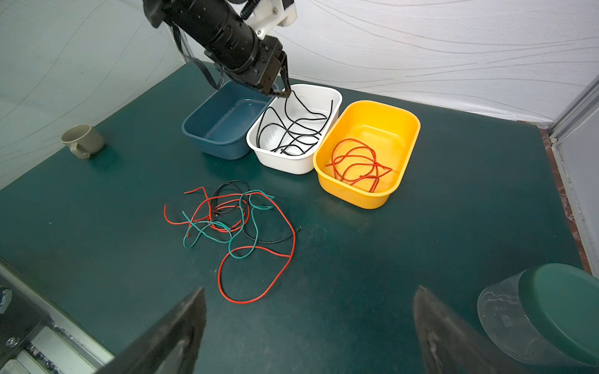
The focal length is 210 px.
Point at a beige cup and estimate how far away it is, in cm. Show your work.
Position in the image: (82, 138)
Edges: (71, 127), (93, 153)
Span in pixels = sqrt((93 - 71)**2 + (153 - 127)**2) = 34 px
Physical span ~ 8.1 cm
Depth = focal length * physical span / span in pixels = 210 * 8.1 / 34 = 50.0 cm
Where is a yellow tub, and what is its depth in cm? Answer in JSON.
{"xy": [377, 123], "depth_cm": 51.7}
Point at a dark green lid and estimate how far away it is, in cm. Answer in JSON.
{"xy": [558, 291], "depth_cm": 21.0}
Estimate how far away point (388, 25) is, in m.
0.52
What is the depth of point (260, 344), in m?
0.29
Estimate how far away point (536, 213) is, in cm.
37.9
